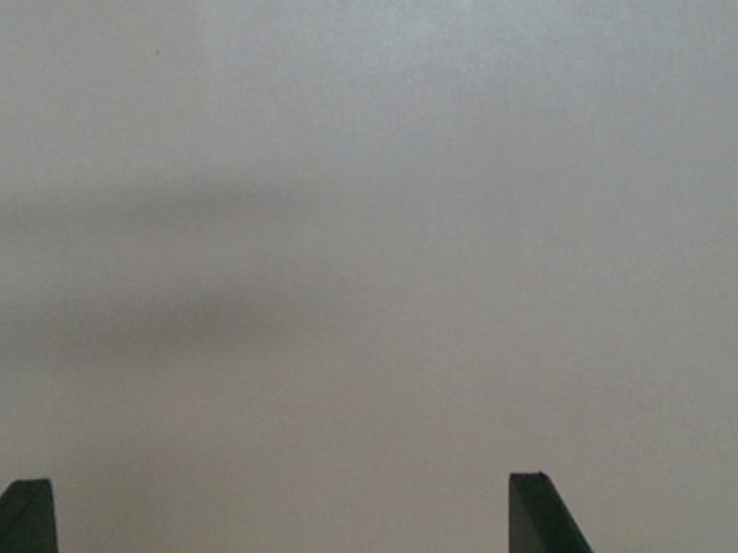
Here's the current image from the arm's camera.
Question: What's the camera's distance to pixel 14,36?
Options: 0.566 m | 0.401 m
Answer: 0.566 m

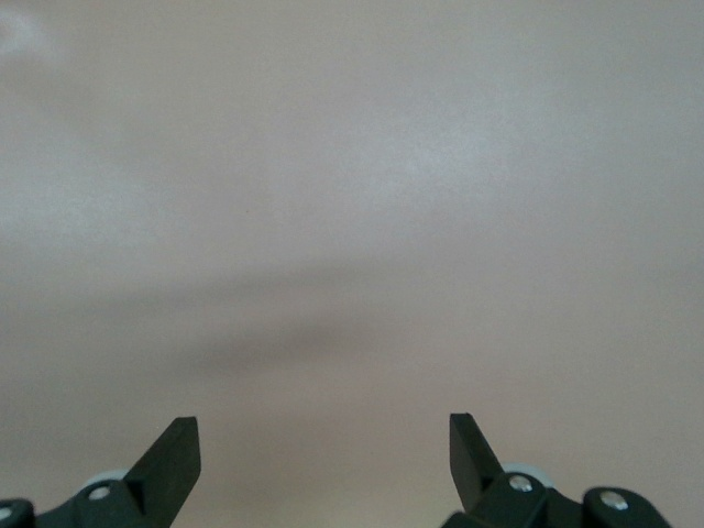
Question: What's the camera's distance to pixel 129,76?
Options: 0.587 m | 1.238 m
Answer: 0.587 m

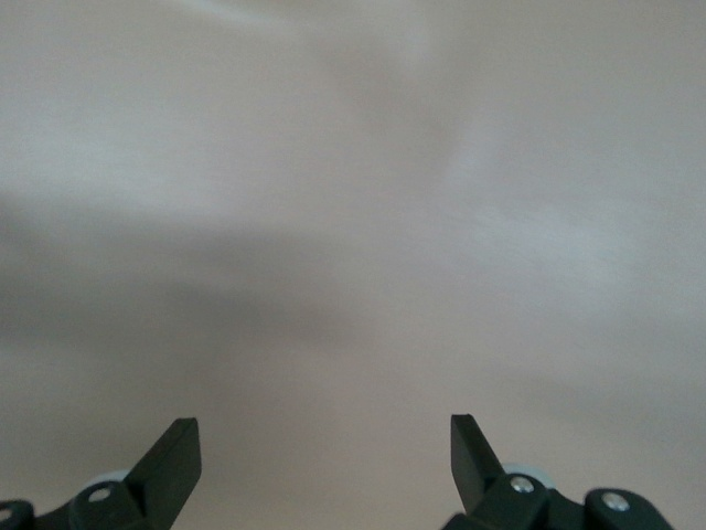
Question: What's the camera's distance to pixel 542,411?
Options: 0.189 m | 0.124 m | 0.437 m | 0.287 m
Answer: 0.437 m

